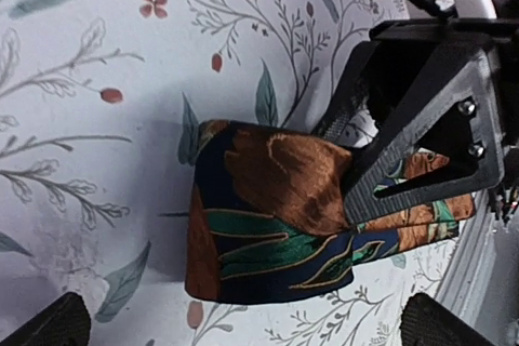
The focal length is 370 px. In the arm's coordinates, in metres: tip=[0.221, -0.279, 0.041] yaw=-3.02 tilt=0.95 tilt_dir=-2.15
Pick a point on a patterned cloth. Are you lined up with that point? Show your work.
Patterned cloth: at (273, 239)
Where the gripper would land if lowered straight down: (207, 306)
Offset right in the image ≈ 0.011 m
Offset up in the image ≈ 0.022 m
Image right, in the arm's axes = (cos(yaw), sin(yaw)) = (cos(-3.02), sin(-3.02)) = (-0.993, -0.121)
Image up, in the arm's axes = (-sin(yaw), cos(yaw)) = (0.121, -0.993)
Move = offset right × image right + offset up × image up = 0.011 × (-0.993, -0.121) + 0.022 × (0.121, -0.993) = (-0.008, -0.023) m
Target = tip + move = (0.221, -0.279) + (-0.008, -0.023) = (0.213, -0.302) m
Length of the move = √((-0.008)² + (-0.023)²) = 0.024 m
Lined up (within 0.02 m)? 0.024 ≥ 0.02, so no
